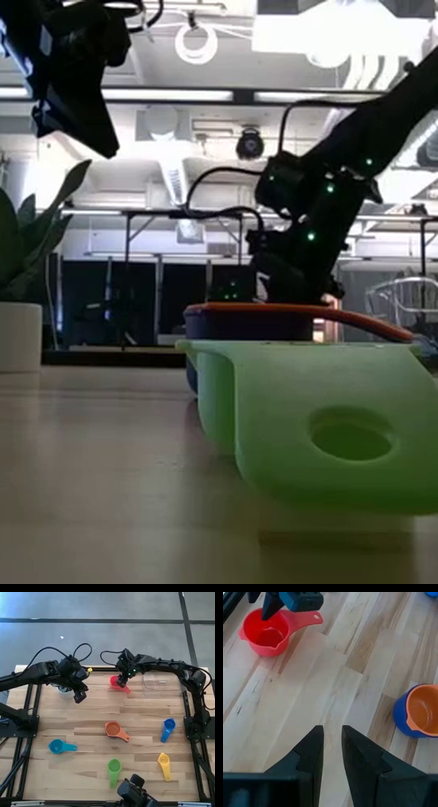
Camera distance of the dark blue-purple cup at column 400, row 716?
1. 318 millimetres 2. 1430 millimetres 3. 674 millimetres
1. 318 millimetres
Work out whether the spot at column 403, row 680 or the spot at column 296, row 620 is the more distant one.
1. the spot at column 403, row 680 2. the spot at column 296, row 620
1. the spot at column 403, row 680
How far is the dark blue-purple cup at column 400, row 716 located from the red cup at column 265, row 632?
1. 509 millimetres 2. 279 millimetres 3. 927 millimetres 4. 1690 millimetres
2. 279 millimetres
